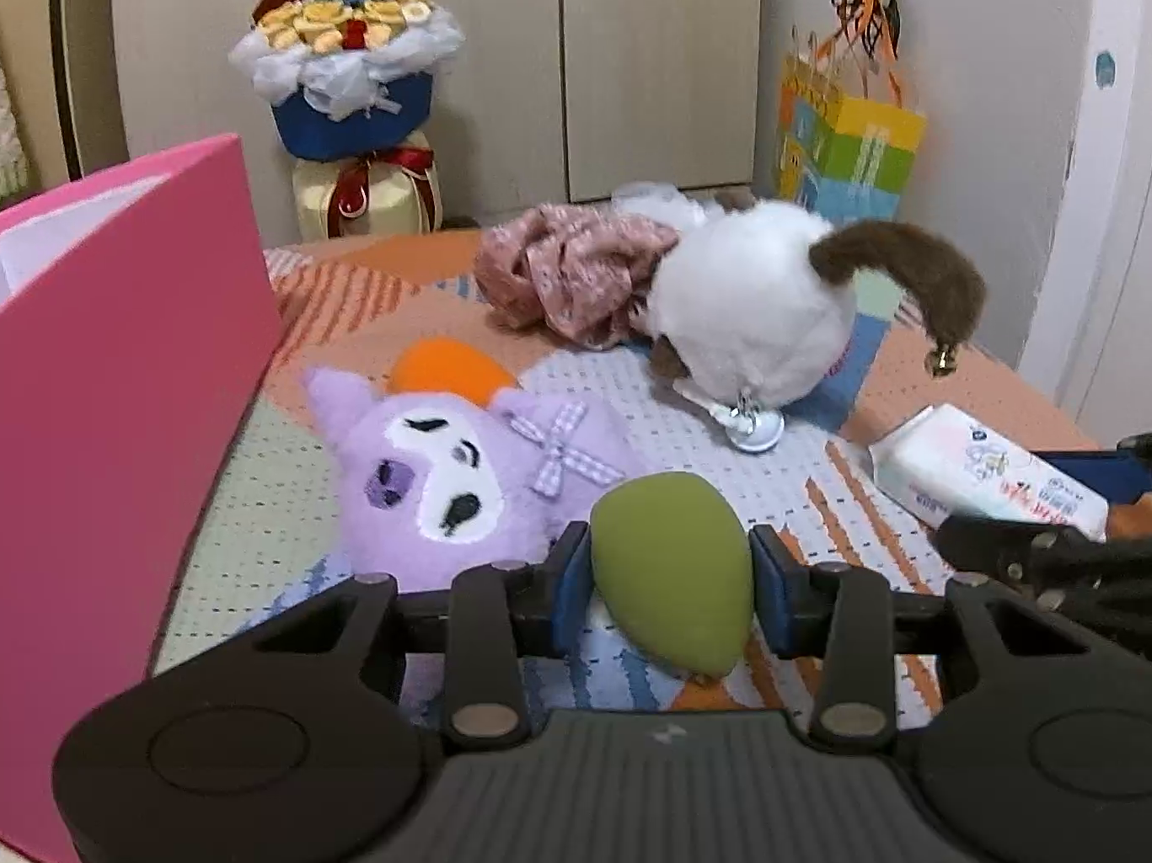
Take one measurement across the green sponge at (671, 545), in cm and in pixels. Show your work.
True size ≈ 4.5 cm
Endpoints: (669, 472), (675, 666)
Size in the image = √((675 - 669)² + (666 - 472)²) = 194 px
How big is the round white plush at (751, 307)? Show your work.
True size ≈ 6.9 cm
Endpoints: (718, 217), (786, 403)
Size in the image = √((786 - 718)² + (403 - 217)²) = 198 px
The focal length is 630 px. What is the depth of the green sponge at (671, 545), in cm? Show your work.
Distance from the camera = focal length × true size / size in the image = 630 × 4.5 / 194 = 14.6 cm
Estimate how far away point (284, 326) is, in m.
0.303
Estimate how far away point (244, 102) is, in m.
0.682
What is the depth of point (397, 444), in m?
0.166
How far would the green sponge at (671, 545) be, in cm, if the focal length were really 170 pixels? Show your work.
Distance from the camera = focal length × true size / size in the image = 170 × 4.5 / 194 = 3.9 cm
